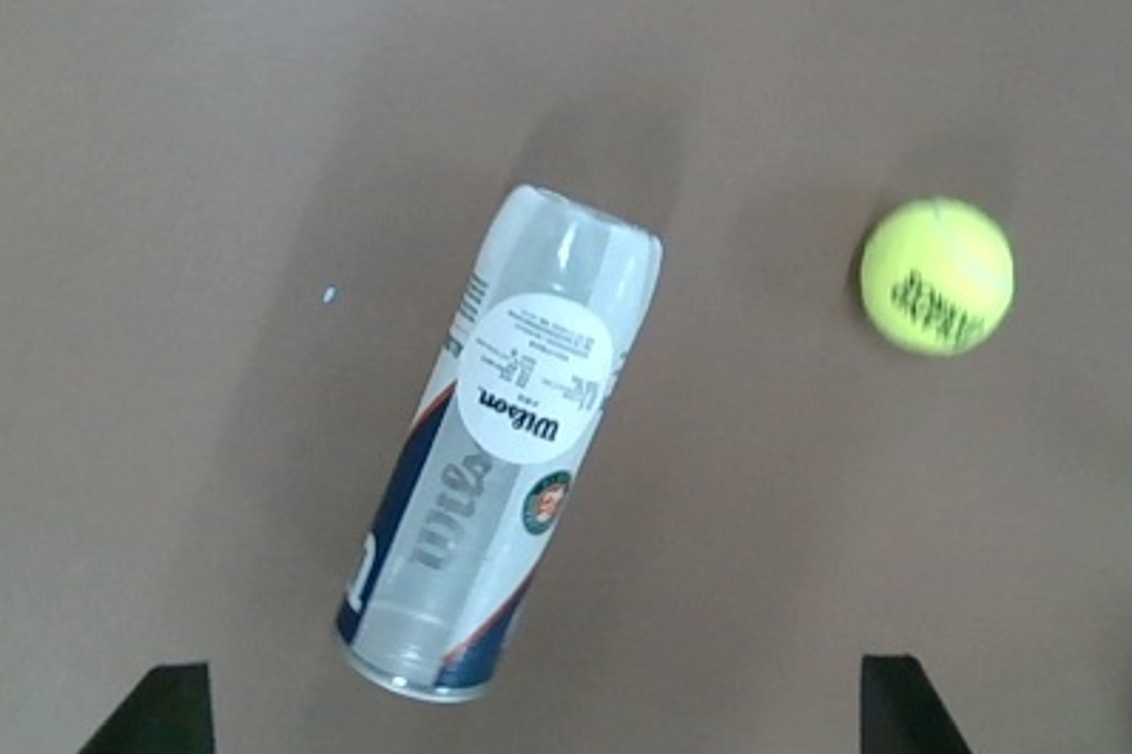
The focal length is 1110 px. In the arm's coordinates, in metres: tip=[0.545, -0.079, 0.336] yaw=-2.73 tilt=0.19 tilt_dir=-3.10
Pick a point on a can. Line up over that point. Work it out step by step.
Can: at (550, 314)
Spot straight below the gripper: (443, 272)
Gap right in the picture ≈ 0.038 m
Gap up in the picture ≈ -0.007 m
Picture right, in the arm's axes = (cos(yaw), sin(yaw)) = (cos(-2.73), sin(-2.73)) = (-0.916, -0.400)
Picture up, in the arm's axes = (-sin(yaw), cos(yaw)) = (0.400, -0.916)
Move = gap right · picture right + gap up · picture up = 0.038 · (-0.916, -0.400) + (-0.007) · (0.400, -0.916) = (-0.038, -0.009) m
Goal = tip + move = (0.545, -0.079) + (-0.038, -0.009) = (0.507, -0.088) m
Length of the move = √((-0.038)² + (-0.009)²) = 0.039 m
Lined up to begin with (within 0.02 m)? 0.039 ≥ 0.02, so no
